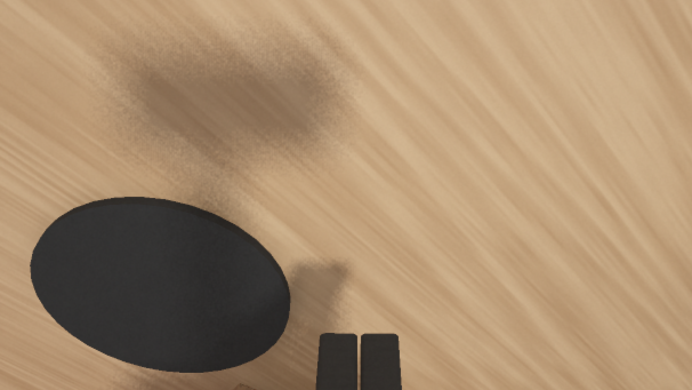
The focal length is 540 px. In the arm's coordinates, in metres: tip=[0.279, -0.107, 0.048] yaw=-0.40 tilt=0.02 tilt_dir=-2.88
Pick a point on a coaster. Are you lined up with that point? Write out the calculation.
Coaster: at (161, 285)
Where the gripper would land: (363, 198)
Error right in the image ~ -0.078 m
Error up in the image ~ -0.042 m
Image right, in the arm's axes = (cos(yaw), sin(yaw)) = (cos(-0.40), sin(-0.40)) = (0.921, -0.389)
Image up, in the arm's axes = (-sin(yaw), cos(yaw)) = (0.389, 0.921)
Move = error right * image right + error up * image up = -0.078 * (0.921, -0.389) + (-0.042) * (0.389, 0.921) = (-0.088, -0.008) m
New position = tip + move = (0.279, -0.107) + (-0.088, -0.008) = (0.191, -0.115) m
Length of the move = sqrt((-0.088)**2 + (-0.008)**2) = 0.088 m
Lined up (within 0.02 m)? 0.088 >= 0.02, so no
